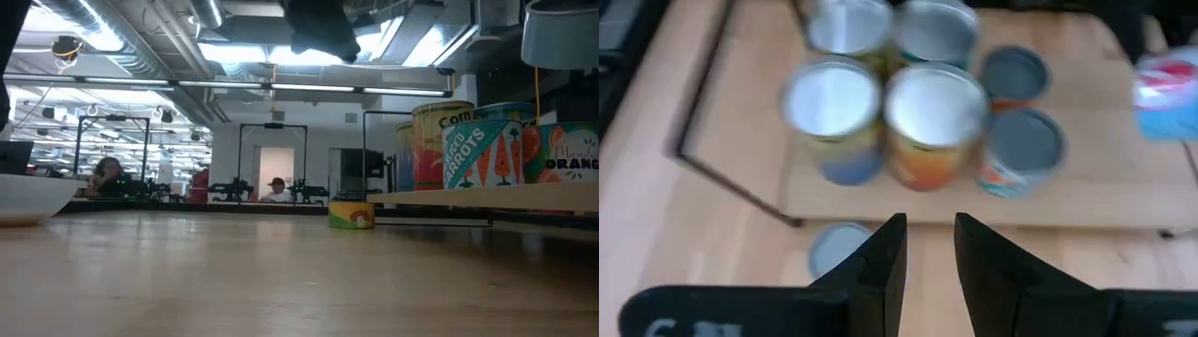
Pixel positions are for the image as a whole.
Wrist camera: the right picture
Operator: What vertical correction in the tool frame aligns the tool tip with the single grey-topped can near [834, 252]?
(A) 11.5cm up
(B) 11.5cm down
Robot: (B)
Operator: The single grey-topped can near [834, 252] - right of the hand or not?
(A) Yes
(B) No
Robot: (B)
Operator: find the forward offset of the single grey-topped can near [834, 252] from the fingertips along the tool axis
(A) 70.7cm
(B) 14.8cm
(C) 32.3cm
(D) 154.7cm
Robot: (B)
